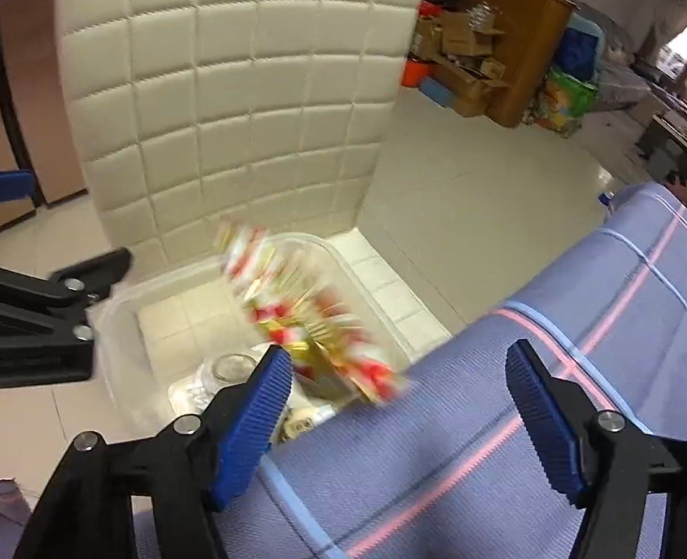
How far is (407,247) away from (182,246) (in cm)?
97.1

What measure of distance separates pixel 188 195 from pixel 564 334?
1.318 ft

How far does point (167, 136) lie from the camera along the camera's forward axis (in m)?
0.340

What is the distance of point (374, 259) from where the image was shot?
2.077 feet

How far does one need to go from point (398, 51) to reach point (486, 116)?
199.8cm

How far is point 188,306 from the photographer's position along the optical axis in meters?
0.514

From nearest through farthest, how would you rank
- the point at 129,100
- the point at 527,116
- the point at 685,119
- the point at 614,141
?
the point at 129,100 → the point at 527,116 → the point at 614,141 → the point at 685,119

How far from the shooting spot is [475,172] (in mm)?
1685

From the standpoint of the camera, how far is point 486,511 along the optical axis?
13.9cm

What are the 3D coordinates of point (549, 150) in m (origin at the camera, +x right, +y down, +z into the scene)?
(1.261, -0.791, 2.006)

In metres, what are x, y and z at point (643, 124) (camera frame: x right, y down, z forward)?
(3.305, -1.697, 2.995)

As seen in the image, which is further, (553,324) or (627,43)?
(627,43)

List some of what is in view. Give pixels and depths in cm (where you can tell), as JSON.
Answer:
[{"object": "tablecloth", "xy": [616, 386], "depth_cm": 18.5}, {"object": "wrapper", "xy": [306, 317]}]

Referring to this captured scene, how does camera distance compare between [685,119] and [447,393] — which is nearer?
[447,393]

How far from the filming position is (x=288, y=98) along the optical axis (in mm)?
388

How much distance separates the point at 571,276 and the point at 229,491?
261 mm

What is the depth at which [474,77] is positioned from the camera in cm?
183.0

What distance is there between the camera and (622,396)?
181 mm
